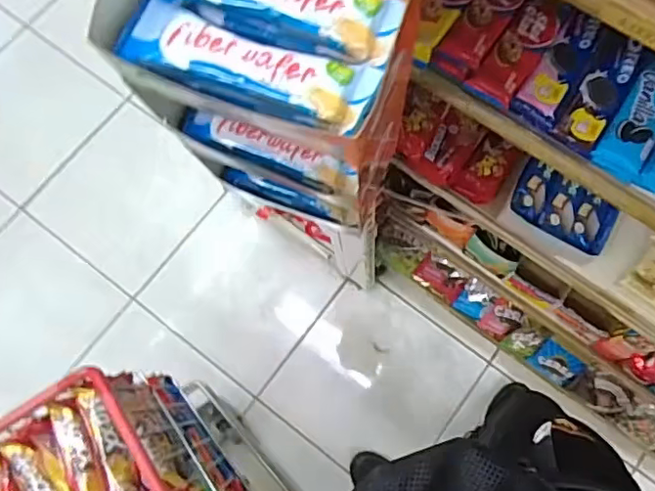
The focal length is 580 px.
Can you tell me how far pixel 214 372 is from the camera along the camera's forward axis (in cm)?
134.8

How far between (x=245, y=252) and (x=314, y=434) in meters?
0.47

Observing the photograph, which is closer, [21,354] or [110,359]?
[110,359]

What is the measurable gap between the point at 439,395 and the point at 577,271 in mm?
652

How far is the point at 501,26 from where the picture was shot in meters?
0.59

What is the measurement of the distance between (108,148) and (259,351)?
69.0 centimetres

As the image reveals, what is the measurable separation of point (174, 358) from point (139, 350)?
81mm

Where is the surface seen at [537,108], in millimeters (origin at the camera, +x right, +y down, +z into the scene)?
(211, -138, 564)

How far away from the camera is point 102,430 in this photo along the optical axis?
0.68 metres

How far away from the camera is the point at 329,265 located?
1.39 m

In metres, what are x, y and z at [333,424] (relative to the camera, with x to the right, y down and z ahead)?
(0.017, 0.422, 1.382)

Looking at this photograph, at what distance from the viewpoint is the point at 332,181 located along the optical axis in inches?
17.17

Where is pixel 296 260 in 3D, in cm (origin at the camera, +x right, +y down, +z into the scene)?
(-7.4, 3.7, 143.9)

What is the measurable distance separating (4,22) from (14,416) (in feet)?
4.75

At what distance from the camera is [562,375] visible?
3.792ft

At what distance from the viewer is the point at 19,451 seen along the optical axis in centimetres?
70.3

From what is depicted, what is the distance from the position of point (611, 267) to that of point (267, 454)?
35.92 inches

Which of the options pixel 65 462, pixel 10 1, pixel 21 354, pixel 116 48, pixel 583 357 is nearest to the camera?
pixel 116 48

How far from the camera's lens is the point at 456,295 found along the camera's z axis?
122.8cm

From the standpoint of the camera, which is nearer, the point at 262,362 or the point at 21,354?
the point at 262,362

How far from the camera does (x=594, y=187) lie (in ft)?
1.85

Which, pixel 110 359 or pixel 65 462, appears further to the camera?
pixel 110 359

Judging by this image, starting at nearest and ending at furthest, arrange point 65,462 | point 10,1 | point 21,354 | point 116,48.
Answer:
point 116,48 → point 65,462 → point 21,354 → point 10,1
